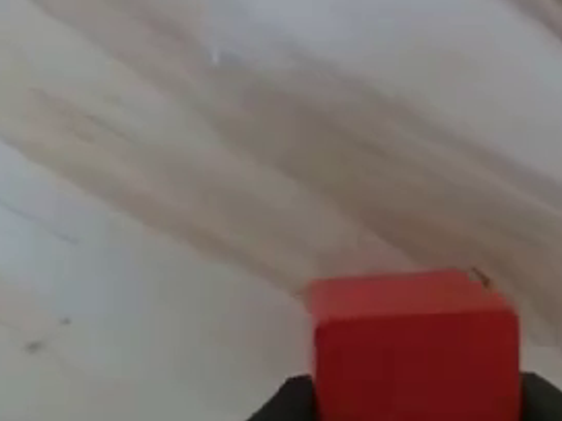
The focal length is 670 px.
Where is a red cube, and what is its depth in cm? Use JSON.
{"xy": [418, 370], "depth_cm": 9.0}
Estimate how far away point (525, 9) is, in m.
0.112
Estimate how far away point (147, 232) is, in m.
0.116
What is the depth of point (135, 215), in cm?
11.6
